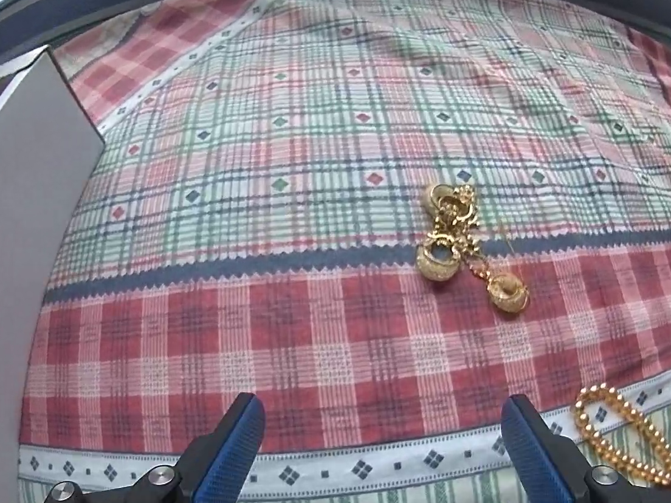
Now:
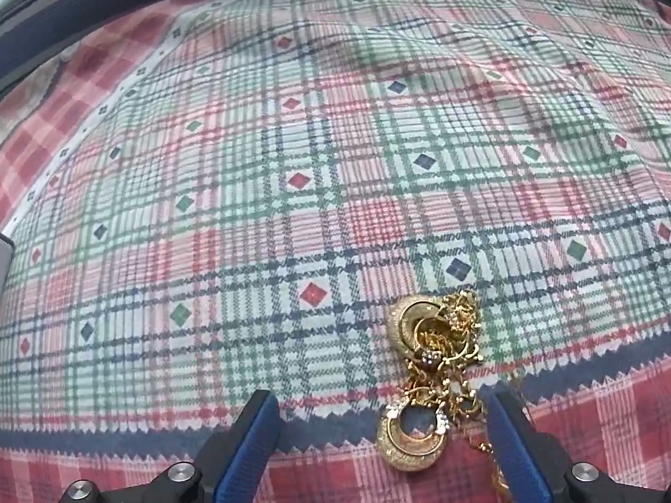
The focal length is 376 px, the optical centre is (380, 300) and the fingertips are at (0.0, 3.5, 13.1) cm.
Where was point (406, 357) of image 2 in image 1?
[433, 215]
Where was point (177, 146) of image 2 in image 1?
[268, 87]
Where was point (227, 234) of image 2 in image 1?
[315, 141]
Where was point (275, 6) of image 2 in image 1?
[335, 3]
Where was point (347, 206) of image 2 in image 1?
[395, 135]
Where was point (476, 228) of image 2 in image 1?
[474, 156]
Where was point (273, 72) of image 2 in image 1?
[338, 50]
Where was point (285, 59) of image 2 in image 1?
[346, 42]
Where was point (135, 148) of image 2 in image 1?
[230, 85]
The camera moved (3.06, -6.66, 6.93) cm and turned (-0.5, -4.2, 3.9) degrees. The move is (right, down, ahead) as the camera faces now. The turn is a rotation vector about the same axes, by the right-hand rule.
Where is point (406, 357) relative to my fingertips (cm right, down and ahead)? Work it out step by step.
Match in image 1: (433, 215)
Lens distortion: small
With the camera's turn undone = (433, 215) rotated by (0.5, 4.2, -3.9) degrees = (455, 206)
Shift in y = 206 - 357 = -151 px
Pixels from centre = 206 - 300 = -94 px
Depth = (focal length * move down - pixels from centre * move ahead) / shift = (376 * (-6.66) - (-94) * 6.93) / (-151) = (-2504.16 - (-651.42)) / (-151) = -1852.74 / (-151) = 12.3 cm
Right of the camera = (x - centre x) * depth / focal length = (406 - 380) * 12.3 / 376 = 0.9 cm
Down from the camera = (y - centre y) * depth / focal length = (357 - 300) * 12.3 / 376 = 1.9 cm
Offset = (right, down, depth) - fingertips = (0.9, 1.9, 12.3) - (0.0, 3.5, 13.1) = (0.9, -1.6, -0.8) cm
Would closing now pinch that exact spot? maybe
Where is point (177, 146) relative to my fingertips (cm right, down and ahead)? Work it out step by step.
Match in image 1: (268, 87)
Lens distortion: too large to triangulate
Estimated depth: about 15.4 cm
Right of the camera: about -10.0 cm
Down from the camera: about -7.6 cm
Offset = (right, down, depth) - fingertips = (-10.0, -7.6, 15.4) - (0.0, 3.5, 13.1) = (-10.0, -11.1, 2.3) cm
Would closing now pinch that exact spot? no
